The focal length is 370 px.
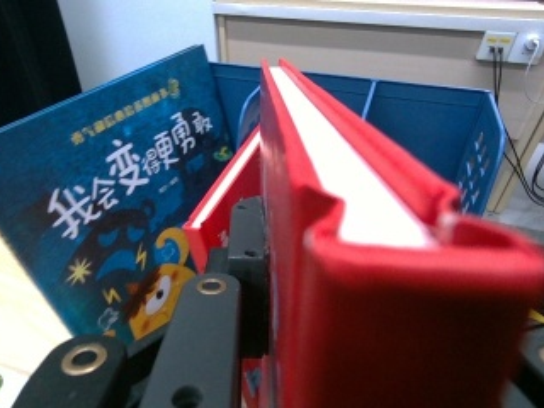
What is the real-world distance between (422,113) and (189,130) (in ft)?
0.632

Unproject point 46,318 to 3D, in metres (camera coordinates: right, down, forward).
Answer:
(-0.273, 0.139, 0.431)

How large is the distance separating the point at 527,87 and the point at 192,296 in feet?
5.047

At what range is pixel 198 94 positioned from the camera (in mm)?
321

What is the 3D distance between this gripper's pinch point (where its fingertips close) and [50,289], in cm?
18.7

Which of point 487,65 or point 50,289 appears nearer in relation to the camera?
point 50,289

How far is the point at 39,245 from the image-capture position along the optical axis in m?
0.215

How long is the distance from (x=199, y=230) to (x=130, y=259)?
0.112 metres

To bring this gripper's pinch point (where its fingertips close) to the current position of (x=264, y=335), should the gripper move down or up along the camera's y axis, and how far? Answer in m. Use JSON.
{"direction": "down", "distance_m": 0.027}

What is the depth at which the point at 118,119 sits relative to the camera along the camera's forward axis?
253mm

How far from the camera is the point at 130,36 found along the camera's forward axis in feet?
5.040

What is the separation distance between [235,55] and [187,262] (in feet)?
4.331

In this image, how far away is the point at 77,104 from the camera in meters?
0.226

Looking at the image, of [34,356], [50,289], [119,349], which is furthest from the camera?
[34,356]

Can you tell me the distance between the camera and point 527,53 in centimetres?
120.1

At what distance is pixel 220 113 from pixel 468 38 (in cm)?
120.4

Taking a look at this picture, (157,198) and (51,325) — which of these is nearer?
(157,198)

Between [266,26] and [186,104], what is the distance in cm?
121.6

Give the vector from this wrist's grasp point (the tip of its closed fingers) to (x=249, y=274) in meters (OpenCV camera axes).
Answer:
(-0.008, 0.011, -0.022)

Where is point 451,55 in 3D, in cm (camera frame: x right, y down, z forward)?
(60.2, -50.2, 126.9)

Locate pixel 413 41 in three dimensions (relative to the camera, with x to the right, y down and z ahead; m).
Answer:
(0.479, -0.551, 1.273)

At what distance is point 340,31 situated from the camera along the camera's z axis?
51.81 inches

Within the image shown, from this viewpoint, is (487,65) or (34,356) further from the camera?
(487,65)

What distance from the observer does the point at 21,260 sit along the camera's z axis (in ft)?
0.685

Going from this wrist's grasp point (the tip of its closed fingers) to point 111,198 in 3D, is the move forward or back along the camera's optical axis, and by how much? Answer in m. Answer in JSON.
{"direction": "forward", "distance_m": 0.143}

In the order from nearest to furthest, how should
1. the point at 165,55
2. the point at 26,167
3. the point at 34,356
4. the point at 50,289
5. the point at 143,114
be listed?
the point at 26,167
the point at 50,289
the point at 143,114
the point at 34,356
the point at 165,55

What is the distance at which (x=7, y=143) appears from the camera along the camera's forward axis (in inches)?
7.62
